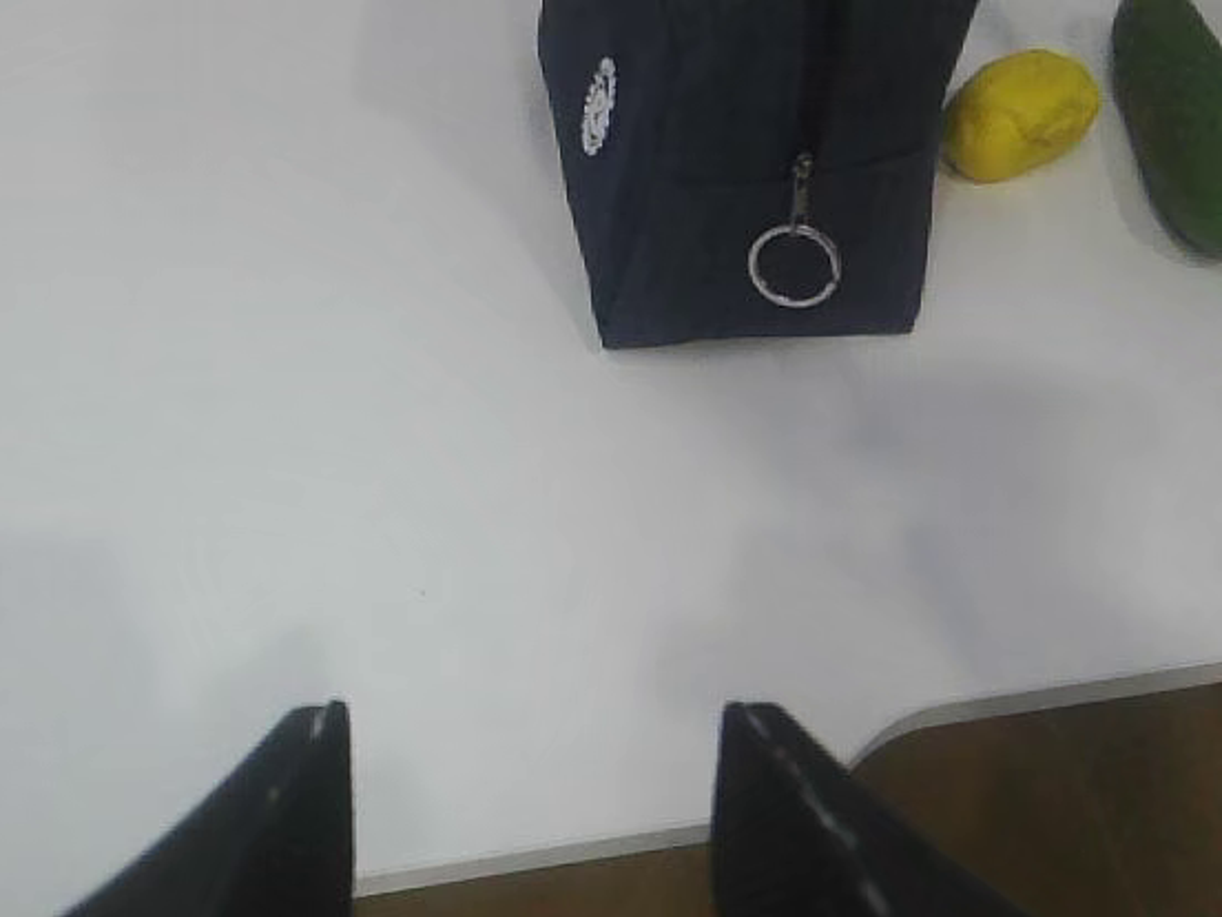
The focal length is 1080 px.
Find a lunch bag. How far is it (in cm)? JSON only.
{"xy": [747, 158], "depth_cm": 31.4}
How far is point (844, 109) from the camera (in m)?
0.303
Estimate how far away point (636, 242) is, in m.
0.345
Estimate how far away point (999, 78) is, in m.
0.386
